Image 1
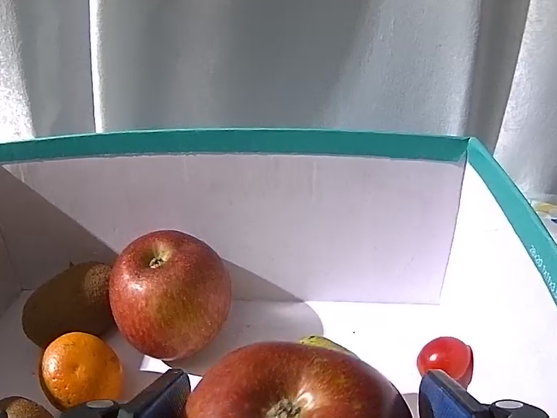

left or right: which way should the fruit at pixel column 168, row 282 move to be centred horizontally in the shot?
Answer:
right
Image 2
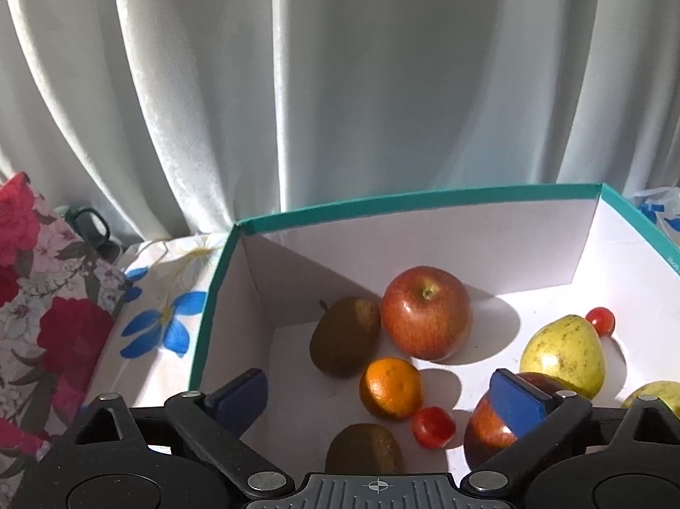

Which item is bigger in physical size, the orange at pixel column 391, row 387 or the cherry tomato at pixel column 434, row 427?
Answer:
the orange
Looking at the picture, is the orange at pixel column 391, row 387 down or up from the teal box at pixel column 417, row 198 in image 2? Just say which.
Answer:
down
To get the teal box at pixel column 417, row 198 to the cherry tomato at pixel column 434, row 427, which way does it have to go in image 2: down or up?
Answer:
down
